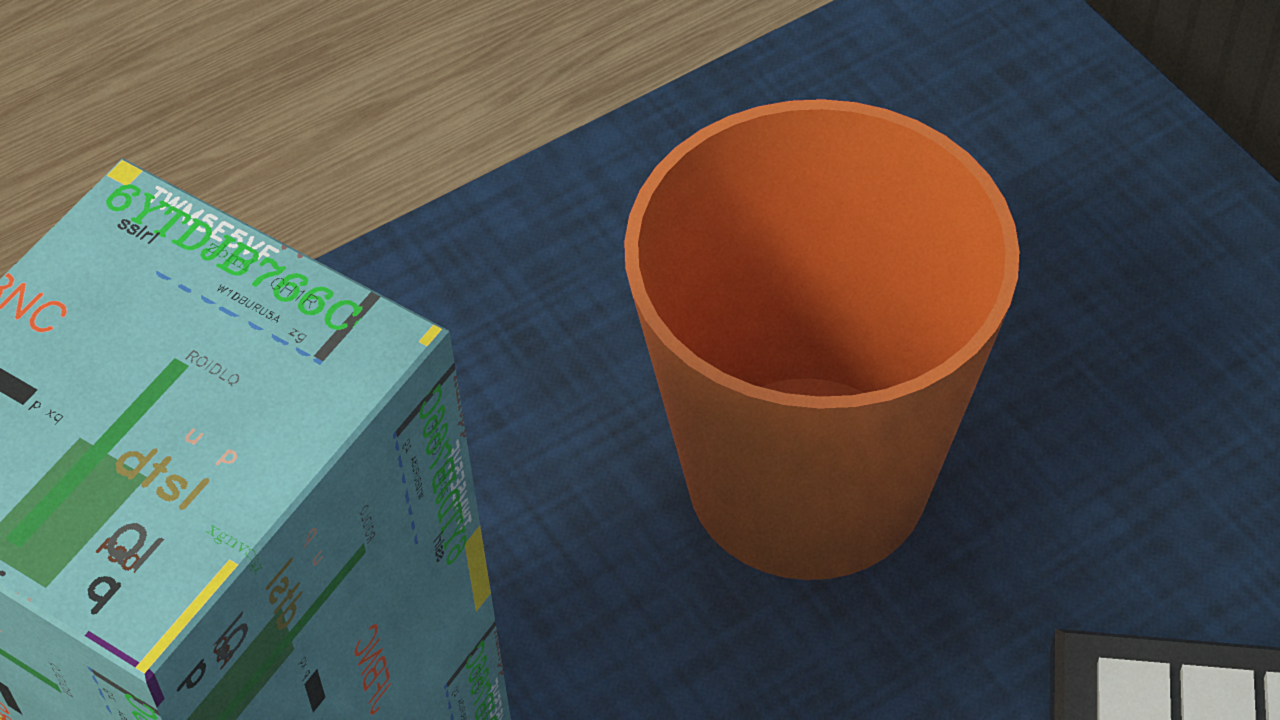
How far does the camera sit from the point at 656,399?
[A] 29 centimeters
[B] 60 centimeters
B
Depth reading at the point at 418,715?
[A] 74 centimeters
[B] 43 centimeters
B
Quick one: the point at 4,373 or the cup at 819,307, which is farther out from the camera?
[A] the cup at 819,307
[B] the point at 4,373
A
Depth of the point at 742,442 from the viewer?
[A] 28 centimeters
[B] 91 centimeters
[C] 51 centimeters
C
